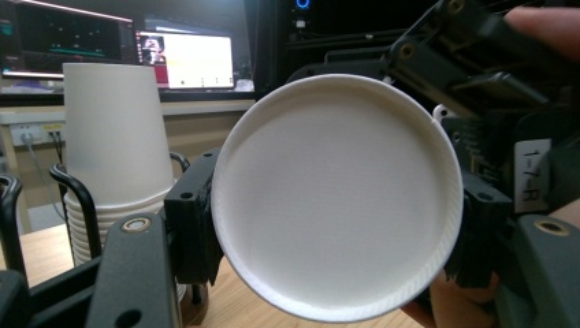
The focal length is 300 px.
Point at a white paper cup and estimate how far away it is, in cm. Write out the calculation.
Pixel: (118, 148)
Opposite edges: (116, 66), (120, 204)
Size in pixels = sqrt((120 - 116)^2 + (204 - 66)^2) = 138 px
True size: about 8.8 cm
Depth = focal length * true size / size in pixels = 300 * 8.8 / 138 = 19.1 cm
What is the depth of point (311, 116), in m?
0.083
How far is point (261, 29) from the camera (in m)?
1.422
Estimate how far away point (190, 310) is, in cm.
23.7
